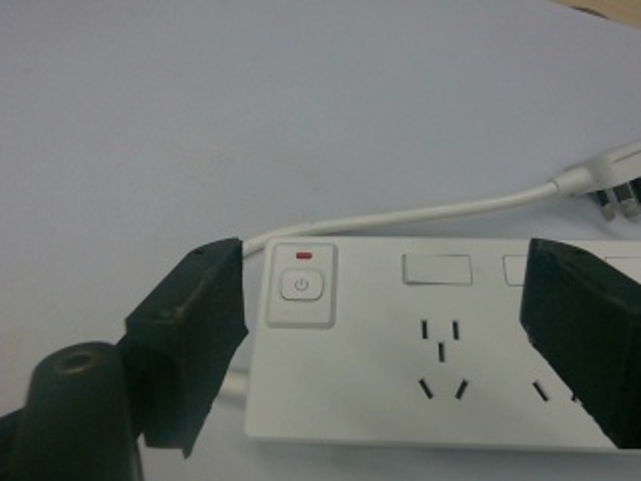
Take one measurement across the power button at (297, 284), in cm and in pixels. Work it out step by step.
Real size ≈ 1.8 cm
Edge pixels: (281, 284), (323, 284)
Apparent size = 323 - 281 = 42 px
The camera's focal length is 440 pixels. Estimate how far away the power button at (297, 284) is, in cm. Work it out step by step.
Distance from the camera = focal length * real size / apparent size = 440 * 1.8 / 42 = 18.9 cm
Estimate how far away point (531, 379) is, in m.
0.169
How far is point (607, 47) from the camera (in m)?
0.277
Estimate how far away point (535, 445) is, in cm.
16.0
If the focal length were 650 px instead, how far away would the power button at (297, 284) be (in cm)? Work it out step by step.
Distance from the camera = focal length * real size / apparent size = 650 * 1.8 / 42 = 27.9 cm
